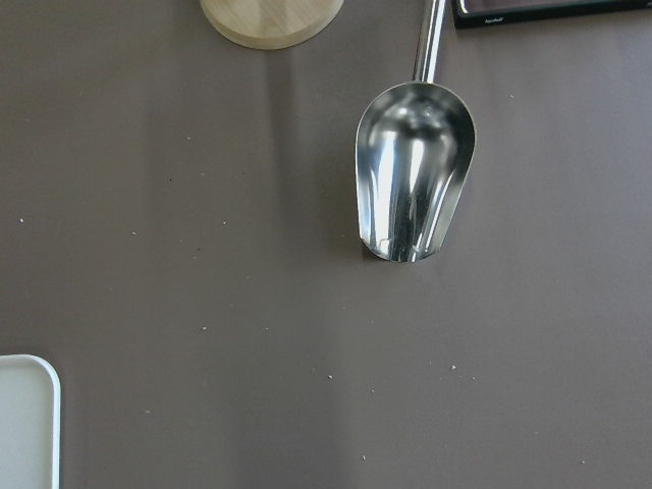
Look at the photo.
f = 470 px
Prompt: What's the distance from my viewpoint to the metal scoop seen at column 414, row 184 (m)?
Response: around 0.402m

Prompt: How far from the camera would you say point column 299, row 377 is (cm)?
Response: around 40.2cm

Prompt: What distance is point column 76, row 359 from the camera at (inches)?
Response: around 16.6in

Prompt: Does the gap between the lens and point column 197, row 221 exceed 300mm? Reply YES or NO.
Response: YES

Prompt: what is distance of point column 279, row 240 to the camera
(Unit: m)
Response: around 0.424m

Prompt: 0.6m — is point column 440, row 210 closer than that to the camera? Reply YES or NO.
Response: YES

